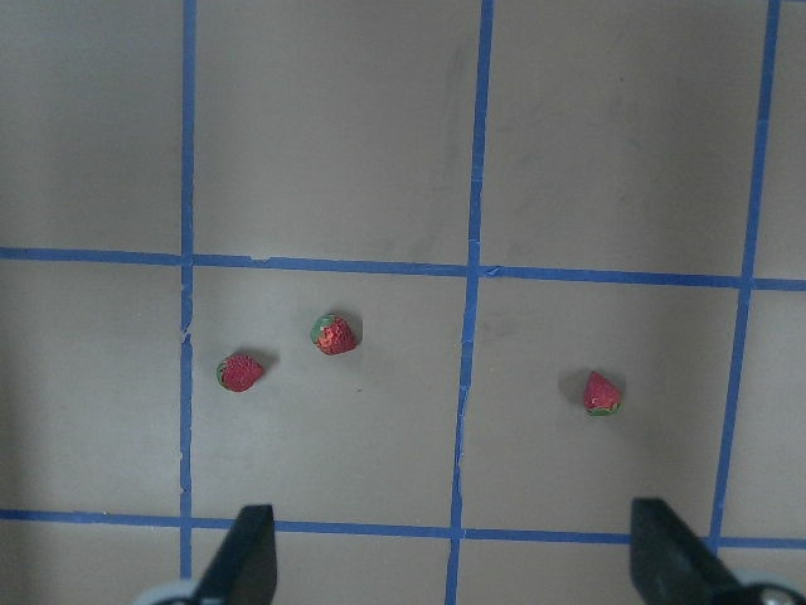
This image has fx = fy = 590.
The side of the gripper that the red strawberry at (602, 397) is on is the right.
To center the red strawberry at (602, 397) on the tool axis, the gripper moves 0.149 meters to the right and 0.053 meters down.
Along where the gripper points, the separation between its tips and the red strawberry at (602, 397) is 0.322 meters.
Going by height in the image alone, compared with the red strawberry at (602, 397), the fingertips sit lower.
